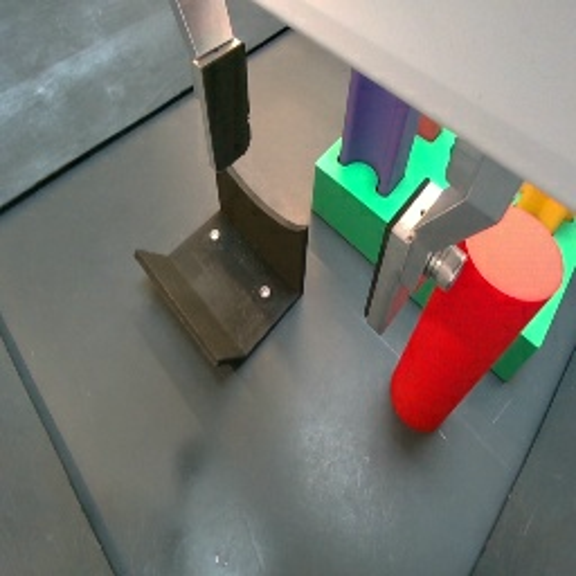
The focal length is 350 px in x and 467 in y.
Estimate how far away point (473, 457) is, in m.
0.282
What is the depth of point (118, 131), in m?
0.444
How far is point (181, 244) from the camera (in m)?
0.365
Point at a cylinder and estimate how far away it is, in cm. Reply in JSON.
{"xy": [514, 268], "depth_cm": 17.6}
